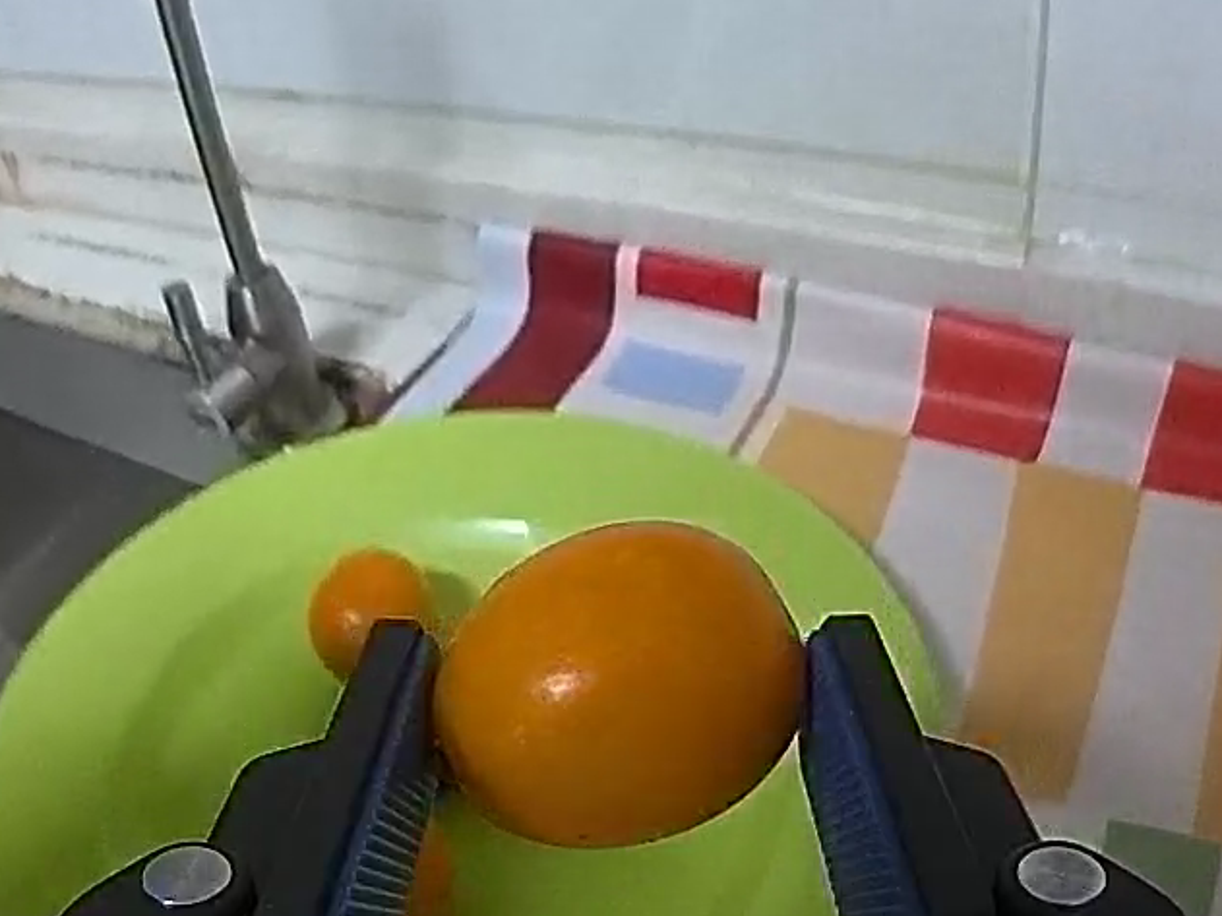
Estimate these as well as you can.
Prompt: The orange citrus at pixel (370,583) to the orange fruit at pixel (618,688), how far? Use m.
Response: 0.177 m.

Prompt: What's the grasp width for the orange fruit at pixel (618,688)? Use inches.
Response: 1.4 in.

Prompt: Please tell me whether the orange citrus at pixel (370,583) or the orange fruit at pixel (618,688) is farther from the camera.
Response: The orange citrus.

